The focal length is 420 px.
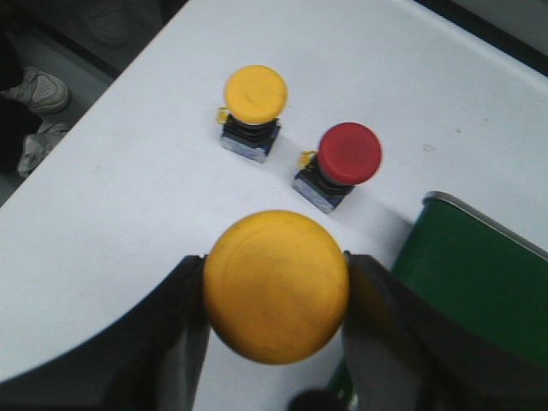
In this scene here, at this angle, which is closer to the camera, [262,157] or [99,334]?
[99,334]

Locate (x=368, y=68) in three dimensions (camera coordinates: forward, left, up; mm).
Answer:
(348, -77, 98)

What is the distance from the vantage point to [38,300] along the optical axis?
27.5 centimetres

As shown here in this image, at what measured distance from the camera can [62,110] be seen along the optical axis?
3.447 ft

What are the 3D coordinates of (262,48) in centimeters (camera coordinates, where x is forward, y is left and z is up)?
(34.5, 1.0, 11.3)

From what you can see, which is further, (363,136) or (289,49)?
(289,49)

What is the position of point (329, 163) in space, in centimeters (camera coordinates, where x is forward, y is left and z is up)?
(24.0, -3.1, 1.3)

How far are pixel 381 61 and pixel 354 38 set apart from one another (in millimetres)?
29

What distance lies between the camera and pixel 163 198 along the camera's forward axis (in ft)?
0.990

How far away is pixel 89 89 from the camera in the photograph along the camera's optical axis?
107.8 cm

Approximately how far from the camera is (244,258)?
108 mm

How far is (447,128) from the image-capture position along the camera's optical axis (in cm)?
33.7

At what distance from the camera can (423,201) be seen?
259 mm

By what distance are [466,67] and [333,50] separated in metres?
0.113

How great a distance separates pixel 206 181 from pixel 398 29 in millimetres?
209

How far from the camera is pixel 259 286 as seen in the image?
0.350 ft

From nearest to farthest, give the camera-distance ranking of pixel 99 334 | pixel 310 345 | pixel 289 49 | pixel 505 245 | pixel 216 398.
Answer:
pixel 99 334
pixel 310 345
pixel 505 245
pixel 216 398
pixel 289 49

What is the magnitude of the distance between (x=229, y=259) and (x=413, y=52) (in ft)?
1.009

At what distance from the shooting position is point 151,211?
0.978 feet

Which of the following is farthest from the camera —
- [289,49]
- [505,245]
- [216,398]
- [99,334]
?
[289,49]

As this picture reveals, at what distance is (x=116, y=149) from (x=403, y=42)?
249 millimetres

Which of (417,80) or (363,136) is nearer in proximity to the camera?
(363,136)

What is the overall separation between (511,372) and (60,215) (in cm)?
29.2
